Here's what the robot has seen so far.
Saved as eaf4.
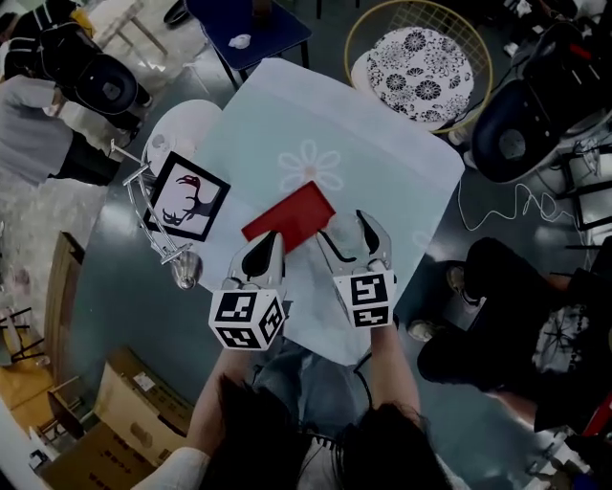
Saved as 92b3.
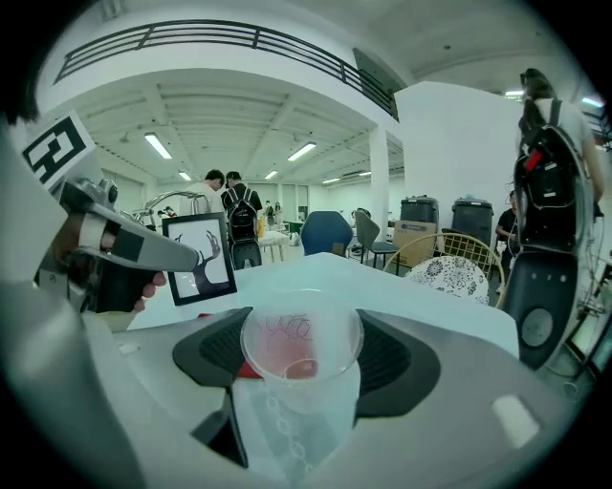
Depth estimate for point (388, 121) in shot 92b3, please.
~2.01 metres
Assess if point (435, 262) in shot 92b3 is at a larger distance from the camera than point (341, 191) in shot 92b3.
No
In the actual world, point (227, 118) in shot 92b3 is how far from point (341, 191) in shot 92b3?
~4.37 metres
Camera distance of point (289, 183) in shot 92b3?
~4.77 metres
